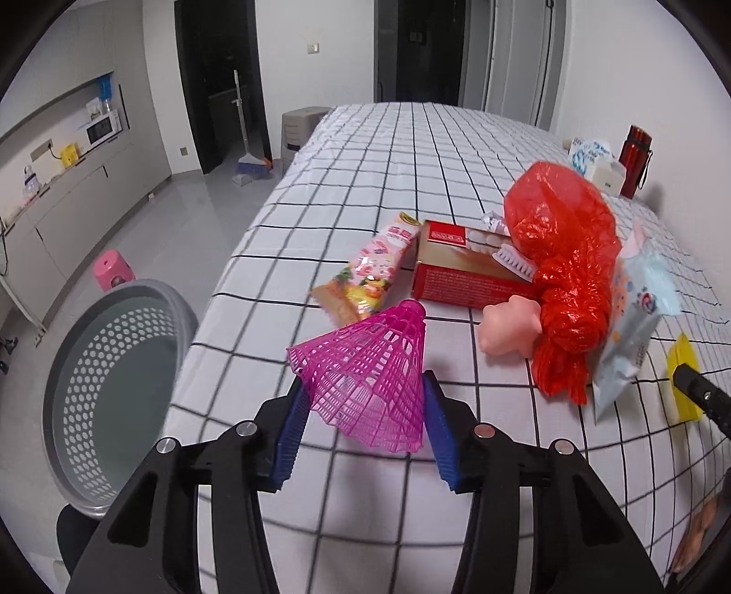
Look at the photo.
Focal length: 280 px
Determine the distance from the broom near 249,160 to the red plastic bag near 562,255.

90.4 in

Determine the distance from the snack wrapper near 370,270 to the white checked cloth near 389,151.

12.2 in

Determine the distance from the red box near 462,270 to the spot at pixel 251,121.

104.0 in

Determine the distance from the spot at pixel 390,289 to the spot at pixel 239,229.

64.7 in

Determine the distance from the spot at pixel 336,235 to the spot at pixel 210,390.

6.6 in

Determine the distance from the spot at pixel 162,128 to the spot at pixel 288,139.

68.9 in

